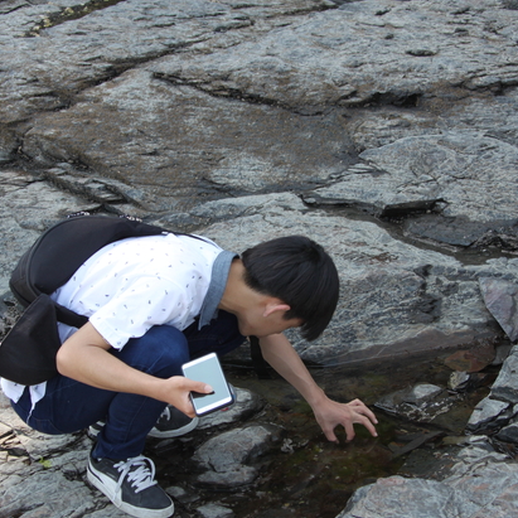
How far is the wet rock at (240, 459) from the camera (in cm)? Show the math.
Endpoints: (191, 459), (279, 437)
Physical size ≈ 29.9 cm
Apparent size = √((279 - 191)² + (459 - 437)²) = 91 px
Focal length ≈ 700 px
Depth = focal length · physical size / apparent size = 700 · 29.9 / 91 = 230.0 cm
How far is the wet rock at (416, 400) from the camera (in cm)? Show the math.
Endpoints: (374, 405), (458, 395)
Physical size ≈ 30.8 cm
Apparent size = √((458 - 374)² + (405 - 395)²) = 85 px
Depth = focal length · physical size / apparent size = 700 · 30.8 / 85 = 253.6 cm
